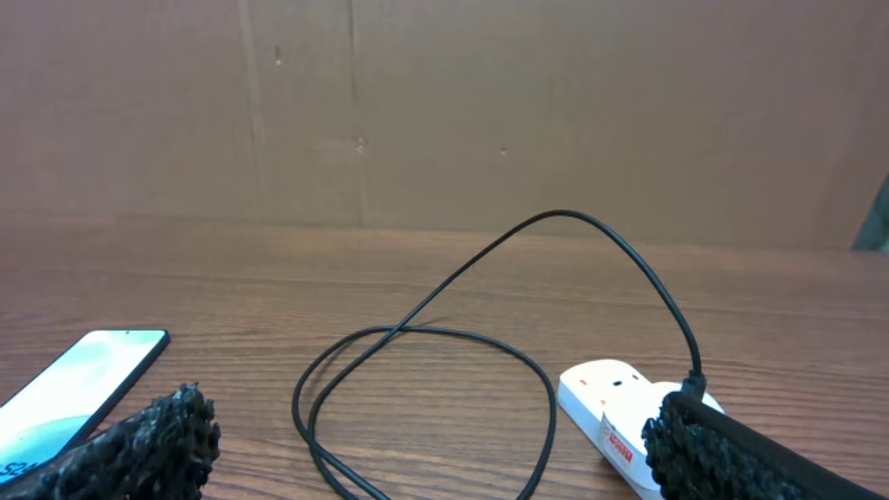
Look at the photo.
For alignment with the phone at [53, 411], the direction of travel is left.
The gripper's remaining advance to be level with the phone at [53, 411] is 170 millimetres.
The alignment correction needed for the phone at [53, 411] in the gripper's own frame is 280 millimetres left and 170 millimetres down.
